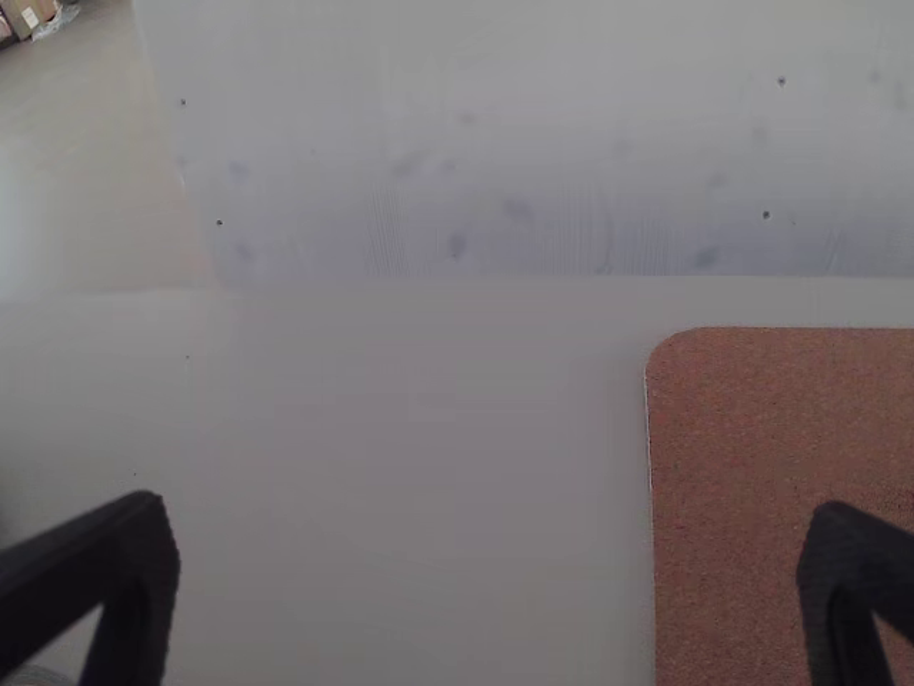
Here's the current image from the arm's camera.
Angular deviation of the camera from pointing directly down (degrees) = 47
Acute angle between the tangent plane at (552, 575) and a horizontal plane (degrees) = 0
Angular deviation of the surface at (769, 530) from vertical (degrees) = 89
